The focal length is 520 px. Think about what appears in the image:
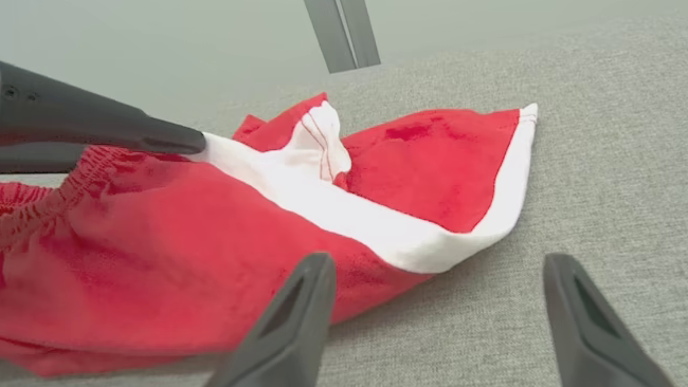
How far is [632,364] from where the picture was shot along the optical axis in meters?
0.072

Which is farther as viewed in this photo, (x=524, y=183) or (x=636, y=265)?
(x=524, y=183)

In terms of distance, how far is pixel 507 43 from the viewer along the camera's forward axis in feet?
1.261

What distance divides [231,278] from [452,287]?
83 mm

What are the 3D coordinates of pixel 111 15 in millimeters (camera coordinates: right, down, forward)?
(-302, -233, 742)

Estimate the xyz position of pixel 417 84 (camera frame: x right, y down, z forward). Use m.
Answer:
(0.050, -0.074, 0.355)

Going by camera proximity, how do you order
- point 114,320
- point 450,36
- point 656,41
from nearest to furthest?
point 114,320
point 656,41
point 450,36

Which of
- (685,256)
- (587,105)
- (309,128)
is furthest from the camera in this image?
(587,105)

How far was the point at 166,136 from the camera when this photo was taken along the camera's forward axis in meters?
0.225

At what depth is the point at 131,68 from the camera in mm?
784

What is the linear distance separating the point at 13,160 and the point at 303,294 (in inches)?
7.27

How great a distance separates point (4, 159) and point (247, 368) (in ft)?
0.626

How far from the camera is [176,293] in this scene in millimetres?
204

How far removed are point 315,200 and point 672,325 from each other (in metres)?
0.137

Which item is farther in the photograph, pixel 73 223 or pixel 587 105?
pixel 587 105

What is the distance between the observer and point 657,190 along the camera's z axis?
0.683 feet

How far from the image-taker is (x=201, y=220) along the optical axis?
0.208 metres

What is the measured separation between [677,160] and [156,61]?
70.8cm

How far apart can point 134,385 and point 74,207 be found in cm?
7.4

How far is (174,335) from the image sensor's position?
199 mm

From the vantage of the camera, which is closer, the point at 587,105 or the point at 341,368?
the point at 341,368

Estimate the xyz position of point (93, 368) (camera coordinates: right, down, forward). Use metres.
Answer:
(-0.100, 0.071, 0.220)

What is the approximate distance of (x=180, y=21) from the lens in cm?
73.1
